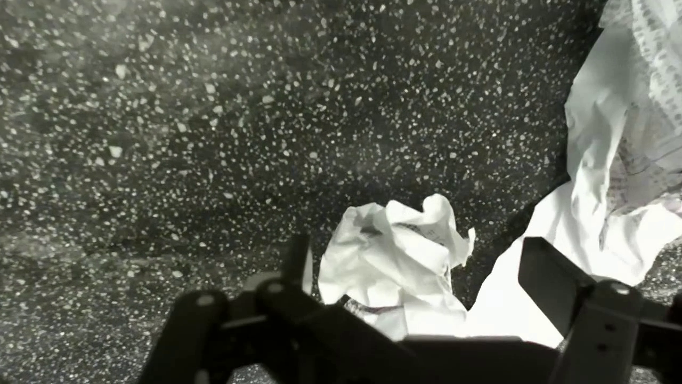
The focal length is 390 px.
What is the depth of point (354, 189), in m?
0.198
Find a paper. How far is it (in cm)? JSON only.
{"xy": [396, 248], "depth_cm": 18.2}
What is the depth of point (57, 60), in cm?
15.5
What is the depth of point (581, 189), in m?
0.186
